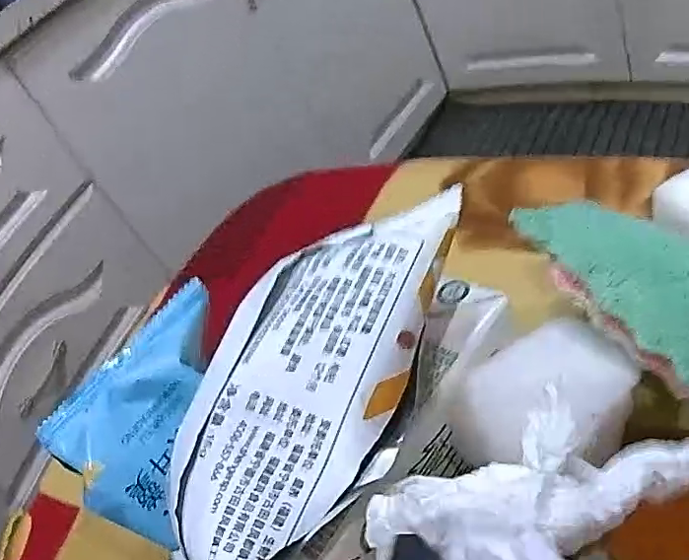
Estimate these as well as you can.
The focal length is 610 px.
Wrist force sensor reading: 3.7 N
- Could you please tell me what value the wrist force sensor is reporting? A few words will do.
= 3.7 N
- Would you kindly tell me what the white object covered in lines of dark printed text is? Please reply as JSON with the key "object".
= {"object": "printed packaging pouch"}
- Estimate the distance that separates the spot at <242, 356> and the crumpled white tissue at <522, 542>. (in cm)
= 8.9
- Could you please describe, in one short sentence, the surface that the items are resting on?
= The items are on a surface with a colourful pattern of red, yellow and orange-brown.
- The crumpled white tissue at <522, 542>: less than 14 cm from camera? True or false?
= True.
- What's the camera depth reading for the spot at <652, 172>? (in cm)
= 27.4
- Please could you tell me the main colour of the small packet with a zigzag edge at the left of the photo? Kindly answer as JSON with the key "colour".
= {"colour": "blue"}
